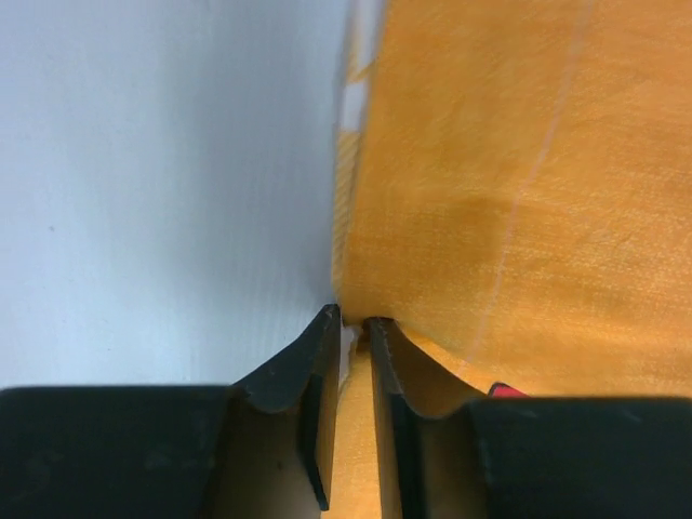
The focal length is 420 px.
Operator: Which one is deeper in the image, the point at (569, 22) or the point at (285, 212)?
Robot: point at (285, 212)
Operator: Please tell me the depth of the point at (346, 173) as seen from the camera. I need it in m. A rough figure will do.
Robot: 0.12
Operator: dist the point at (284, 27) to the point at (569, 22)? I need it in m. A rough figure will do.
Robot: 0.07
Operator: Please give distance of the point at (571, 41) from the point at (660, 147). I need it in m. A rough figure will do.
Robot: 0.04
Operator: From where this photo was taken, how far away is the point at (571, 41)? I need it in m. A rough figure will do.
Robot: 0.10
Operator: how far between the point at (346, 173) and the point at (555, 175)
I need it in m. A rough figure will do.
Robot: 0.06
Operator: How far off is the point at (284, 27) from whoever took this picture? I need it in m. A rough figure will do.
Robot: 0.10
